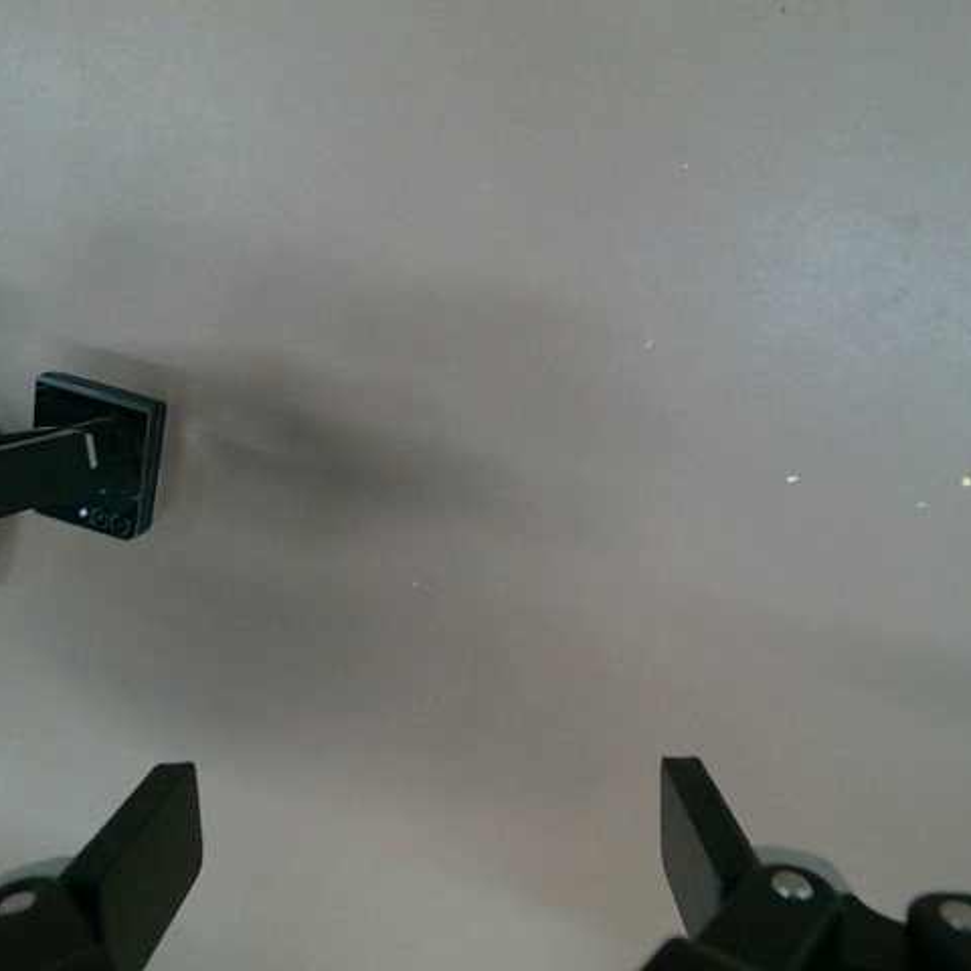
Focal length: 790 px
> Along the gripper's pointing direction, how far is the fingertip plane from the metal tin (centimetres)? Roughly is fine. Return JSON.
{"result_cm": null}
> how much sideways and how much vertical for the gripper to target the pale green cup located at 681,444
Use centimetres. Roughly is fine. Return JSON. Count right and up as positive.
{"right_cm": null, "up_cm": null}
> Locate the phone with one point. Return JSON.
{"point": [106, 454]}
